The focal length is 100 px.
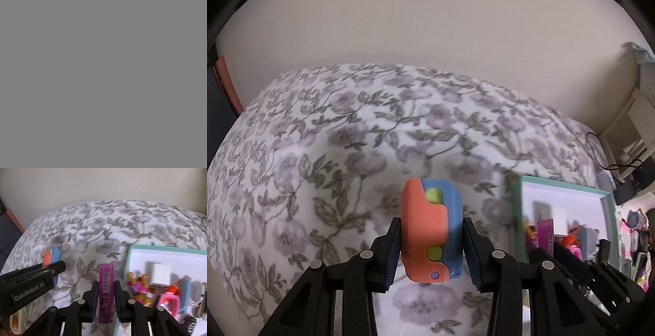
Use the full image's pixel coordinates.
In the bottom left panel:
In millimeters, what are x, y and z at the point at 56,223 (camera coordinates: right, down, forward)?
(-251, -154, 451)

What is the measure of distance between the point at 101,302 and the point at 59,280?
18.1 cm

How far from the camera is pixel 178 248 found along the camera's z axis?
17.5cm

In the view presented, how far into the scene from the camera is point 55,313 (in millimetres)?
58

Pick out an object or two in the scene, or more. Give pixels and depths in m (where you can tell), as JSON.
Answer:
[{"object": "pink band", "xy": [169, 302]}, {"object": "teal-rimmed box", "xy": [173, 250], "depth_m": 0.183}, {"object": "purple stick", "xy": [106, 292], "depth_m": 0.109}, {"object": "white cube", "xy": [160, 274], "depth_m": 0.156}]

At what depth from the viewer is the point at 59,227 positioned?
1.357 feet

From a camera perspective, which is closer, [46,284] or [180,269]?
[46,284]

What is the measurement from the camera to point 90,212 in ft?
1.340

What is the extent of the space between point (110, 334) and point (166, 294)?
0.129 m

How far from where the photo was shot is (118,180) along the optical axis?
1.177ft

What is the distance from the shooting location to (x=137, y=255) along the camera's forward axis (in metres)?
0.222

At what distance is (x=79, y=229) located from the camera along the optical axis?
1.124 feet

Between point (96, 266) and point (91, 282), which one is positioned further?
point (96, 266)

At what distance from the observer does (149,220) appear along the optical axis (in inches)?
11.32

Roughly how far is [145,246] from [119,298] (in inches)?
6.15

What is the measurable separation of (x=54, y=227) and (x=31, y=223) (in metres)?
0.472

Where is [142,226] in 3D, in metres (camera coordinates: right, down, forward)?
(0.123, -0.083, 0.278)

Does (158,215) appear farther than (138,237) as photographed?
Yes
